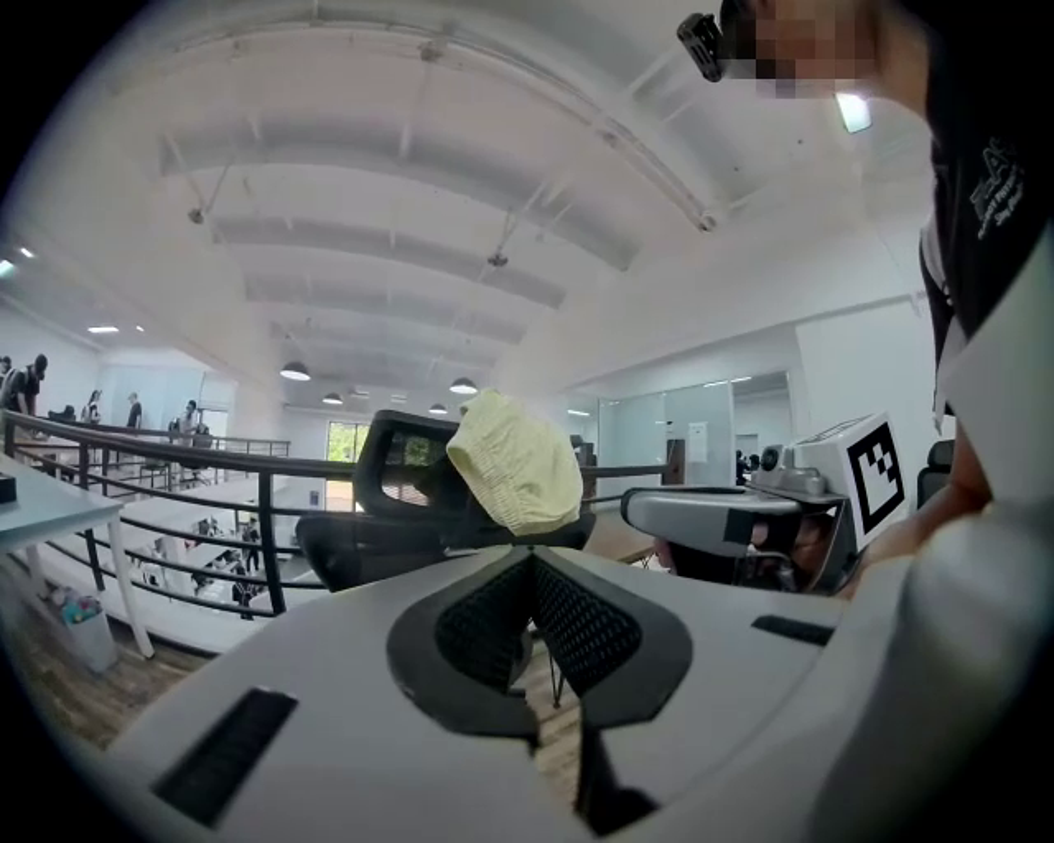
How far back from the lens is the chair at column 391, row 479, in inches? 12.3 in.
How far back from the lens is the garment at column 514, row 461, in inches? 8.4 in.
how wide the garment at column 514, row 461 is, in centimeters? 14.6 cm.
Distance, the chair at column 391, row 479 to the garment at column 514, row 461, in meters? 0.208 m.
